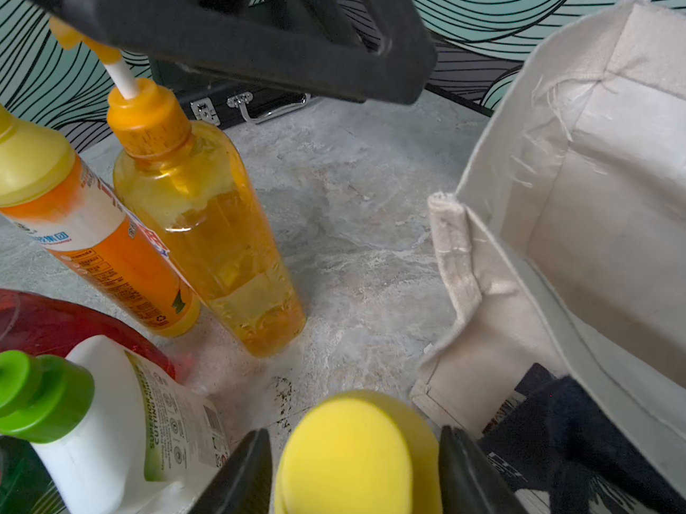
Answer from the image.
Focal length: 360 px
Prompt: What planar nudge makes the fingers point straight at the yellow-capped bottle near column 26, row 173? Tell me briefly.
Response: It needs 179 mm to the left and 34 mm up.

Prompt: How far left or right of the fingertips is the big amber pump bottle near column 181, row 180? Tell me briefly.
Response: Maybe 91 mm to the left.

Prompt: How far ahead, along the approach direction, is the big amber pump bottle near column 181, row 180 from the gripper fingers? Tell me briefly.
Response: About 124 mm, forward only.

